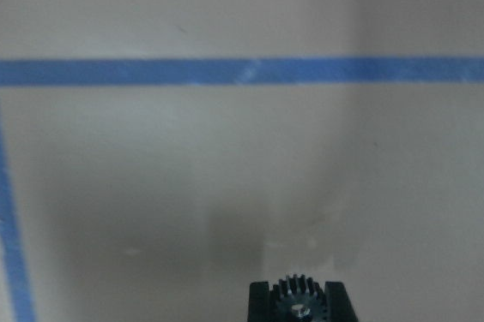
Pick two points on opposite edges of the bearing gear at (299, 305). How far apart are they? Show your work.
Actual size ≈ 1.8 cm
Endpoints: (273, 309), (325, 303)
Size in pixels = √((325 − 273)² + (309 − 303)²) = 52 px
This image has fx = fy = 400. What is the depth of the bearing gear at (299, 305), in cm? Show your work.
Depth = focal length × actual size ÷ size in pixels = 400 × 1.8 ÷ 52 = 13.8 cm
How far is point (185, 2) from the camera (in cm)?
14.8
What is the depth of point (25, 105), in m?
0.155
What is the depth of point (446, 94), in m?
0.162
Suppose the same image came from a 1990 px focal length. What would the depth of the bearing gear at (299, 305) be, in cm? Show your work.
Depth = focal length × actual size ÷ size in pixels = 1990 × 1.8 ÷ 52 = 68.9 cm
